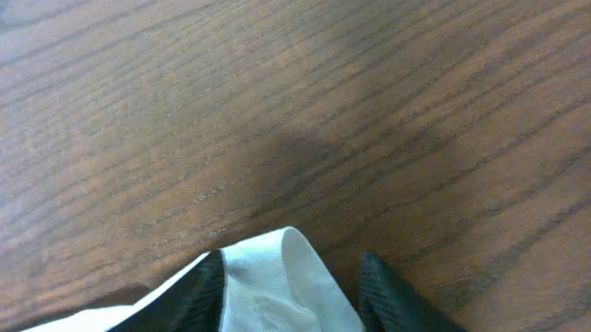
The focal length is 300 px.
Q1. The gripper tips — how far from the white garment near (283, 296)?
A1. approximately 0.7 centimeters

